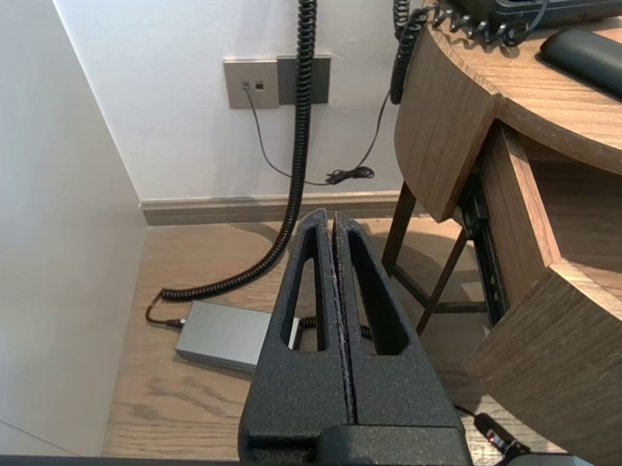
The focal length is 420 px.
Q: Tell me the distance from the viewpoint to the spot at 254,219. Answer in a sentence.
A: From the viewpoint of this photo, the spot at 254,219 is 91.9 cm away.
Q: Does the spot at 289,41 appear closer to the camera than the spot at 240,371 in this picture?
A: Yep
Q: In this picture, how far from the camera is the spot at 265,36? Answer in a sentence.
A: Looking through the camera, the spot at 265,36 is about 60.9 cm away.
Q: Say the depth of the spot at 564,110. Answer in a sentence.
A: From the viewpoint of this photo, the spot at 564,110 is 30.4 cm away.
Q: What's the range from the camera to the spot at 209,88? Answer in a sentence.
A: Looking through the camera, the spot at 209,88 is about 66.7 cm away.
